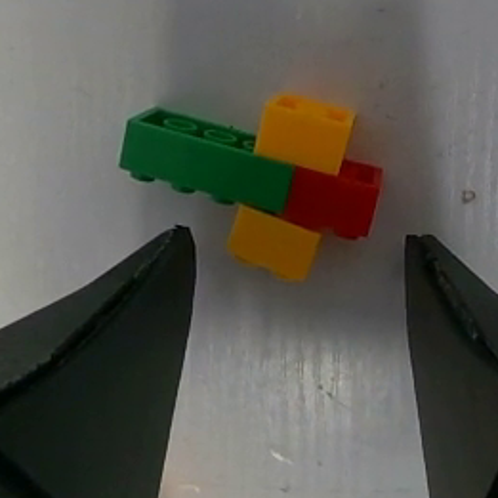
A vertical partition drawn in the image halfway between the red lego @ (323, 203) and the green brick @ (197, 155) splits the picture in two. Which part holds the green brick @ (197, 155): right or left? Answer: Left.
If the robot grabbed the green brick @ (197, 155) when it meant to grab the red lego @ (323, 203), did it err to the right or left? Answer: Left.
